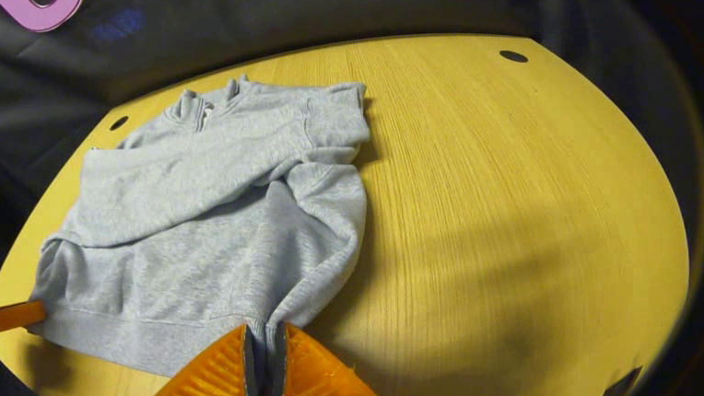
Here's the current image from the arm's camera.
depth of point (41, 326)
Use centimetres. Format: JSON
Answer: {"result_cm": 15.4}
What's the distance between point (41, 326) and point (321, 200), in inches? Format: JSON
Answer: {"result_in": 13.8}
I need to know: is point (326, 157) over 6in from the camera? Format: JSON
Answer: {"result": true}
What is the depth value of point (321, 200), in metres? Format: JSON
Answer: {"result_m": 0.245}
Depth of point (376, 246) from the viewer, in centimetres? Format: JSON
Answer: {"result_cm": 23.8}
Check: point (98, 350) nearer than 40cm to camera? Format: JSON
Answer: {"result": true}
